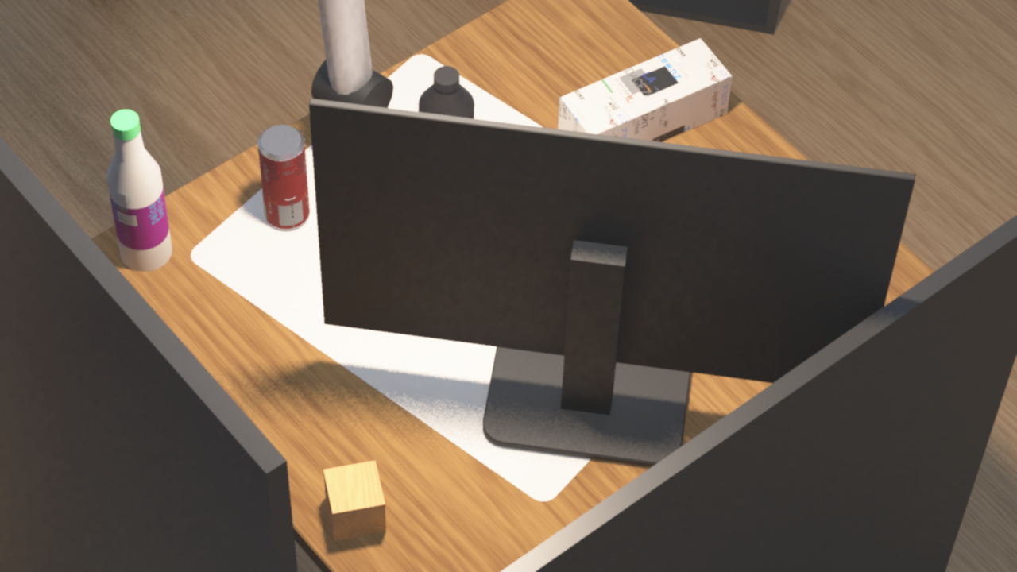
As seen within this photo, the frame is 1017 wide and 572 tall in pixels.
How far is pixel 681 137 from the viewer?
2.894 m

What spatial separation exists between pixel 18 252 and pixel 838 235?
2.615 feet

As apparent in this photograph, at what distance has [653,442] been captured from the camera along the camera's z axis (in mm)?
2615

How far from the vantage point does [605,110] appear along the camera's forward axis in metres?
2.825

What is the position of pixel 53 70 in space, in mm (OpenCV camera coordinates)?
(-768, -364, 4044)

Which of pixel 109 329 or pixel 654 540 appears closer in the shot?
pixel 109 329

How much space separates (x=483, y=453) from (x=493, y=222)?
0.996 ft

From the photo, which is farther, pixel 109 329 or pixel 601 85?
pixel 601 85

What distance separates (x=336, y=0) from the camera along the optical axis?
259.1 cm

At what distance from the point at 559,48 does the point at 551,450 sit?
23.62 inches

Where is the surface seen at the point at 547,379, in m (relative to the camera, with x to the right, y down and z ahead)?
(0.044, 0.104, 2.663)

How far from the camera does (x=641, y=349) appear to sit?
2.574 metres

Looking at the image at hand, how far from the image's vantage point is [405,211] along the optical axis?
2.444 m

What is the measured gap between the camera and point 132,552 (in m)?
2.436

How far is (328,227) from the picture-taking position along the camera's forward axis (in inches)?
97.79

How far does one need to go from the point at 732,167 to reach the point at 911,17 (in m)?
1.940
